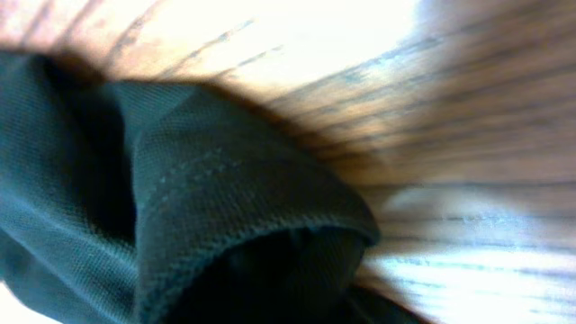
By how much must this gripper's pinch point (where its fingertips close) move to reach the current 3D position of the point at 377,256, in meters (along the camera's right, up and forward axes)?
(0.027, 0.007, -0.011)

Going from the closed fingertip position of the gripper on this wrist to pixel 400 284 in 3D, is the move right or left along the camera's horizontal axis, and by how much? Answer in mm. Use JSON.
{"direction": "right", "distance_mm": 35}

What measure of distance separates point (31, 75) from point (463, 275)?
132mm

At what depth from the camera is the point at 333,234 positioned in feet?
0.211

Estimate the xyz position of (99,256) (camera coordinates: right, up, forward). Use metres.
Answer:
(-0.054, -0.028, 0.084)

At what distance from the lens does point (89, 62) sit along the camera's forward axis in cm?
8.5

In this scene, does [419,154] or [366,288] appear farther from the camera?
[366,288]

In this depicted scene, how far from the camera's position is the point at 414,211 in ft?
0.229

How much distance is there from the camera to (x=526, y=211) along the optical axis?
0.059 m

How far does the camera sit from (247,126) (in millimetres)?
67

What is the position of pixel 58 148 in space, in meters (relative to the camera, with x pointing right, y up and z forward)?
(-0.062, 0.003, 0.079)

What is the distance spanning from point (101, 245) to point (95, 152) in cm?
2.7

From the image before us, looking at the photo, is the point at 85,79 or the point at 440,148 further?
the point at 85,79

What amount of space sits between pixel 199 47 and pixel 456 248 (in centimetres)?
7.8

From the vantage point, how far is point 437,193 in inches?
2.54

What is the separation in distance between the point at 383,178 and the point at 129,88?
7.1cm

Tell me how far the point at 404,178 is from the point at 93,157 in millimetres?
84

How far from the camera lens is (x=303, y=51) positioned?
5.8 centimetres

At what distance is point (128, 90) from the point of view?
0.260ft

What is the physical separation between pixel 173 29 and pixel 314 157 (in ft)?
0.147

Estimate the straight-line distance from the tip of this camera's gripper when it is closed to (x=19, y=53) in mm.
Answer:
112

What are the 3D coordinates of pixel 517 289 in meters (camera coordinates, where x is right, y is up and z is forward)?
(0.057, -0.032, 0.071)

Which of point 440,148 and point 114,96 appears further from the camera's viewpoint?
point 114,96

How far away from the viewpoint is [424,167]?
6.2 cm
